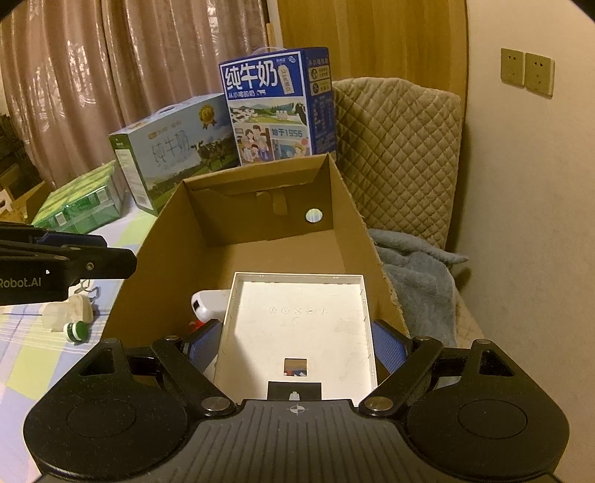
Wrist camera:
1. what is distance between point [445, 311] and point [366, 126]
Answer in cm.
About 48.0 cm
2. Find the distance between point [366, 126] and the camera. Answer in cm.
About 59.1 cm
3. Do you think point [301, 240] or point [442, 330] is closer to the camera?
Point [301, 240]
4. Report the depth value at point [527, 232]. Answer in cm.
About 49.2 cm
